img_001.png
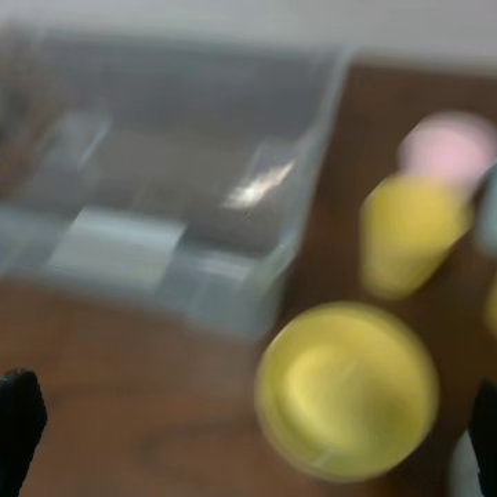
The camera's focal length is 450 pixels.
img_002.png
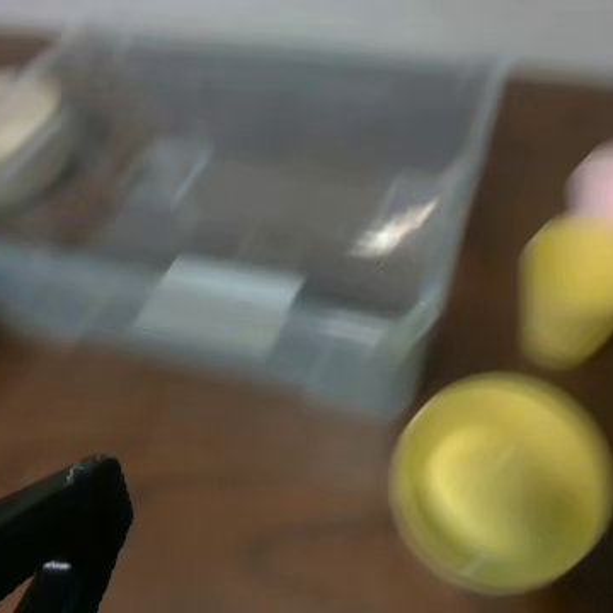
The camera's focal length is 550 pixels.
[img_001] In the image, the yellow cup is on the right.
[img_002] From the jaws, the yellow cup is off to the right as seen in the photo.
